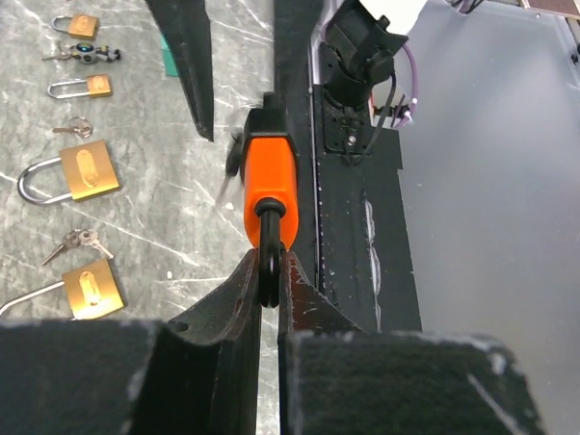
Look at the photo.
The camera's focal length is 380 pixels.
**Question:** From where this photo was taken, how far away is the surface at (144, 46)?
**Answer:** 52.5 cm

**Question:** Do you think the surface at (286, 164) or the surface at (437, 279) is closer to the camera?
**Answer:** the surface at (286, 164)

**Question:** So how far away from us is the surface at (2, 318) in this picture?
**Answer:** 36.5 cm

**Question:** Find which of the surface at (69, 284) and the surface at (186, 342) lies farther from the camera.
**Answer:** the surface at (69, 284)

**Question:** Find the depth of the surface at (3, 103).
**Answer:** 45.2 cm

